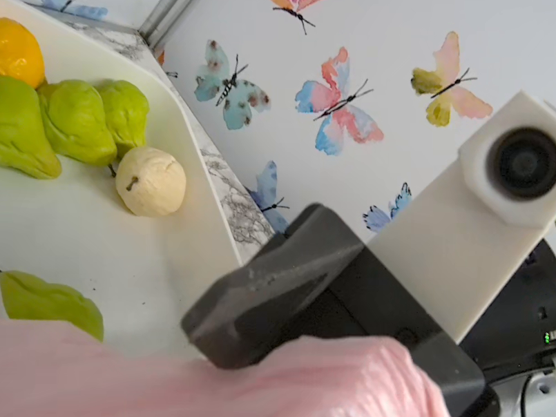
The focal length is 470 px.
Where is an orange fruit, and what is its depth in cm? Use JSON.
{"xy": [4, 51], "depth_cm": 39.9}
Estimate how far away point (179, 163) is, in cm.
50.2
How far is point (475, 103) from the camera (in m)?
0.671
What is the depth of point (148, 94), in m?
0.561
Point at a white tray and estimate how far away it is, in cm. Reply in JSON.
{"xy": [59, 230], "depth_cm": 42.0}
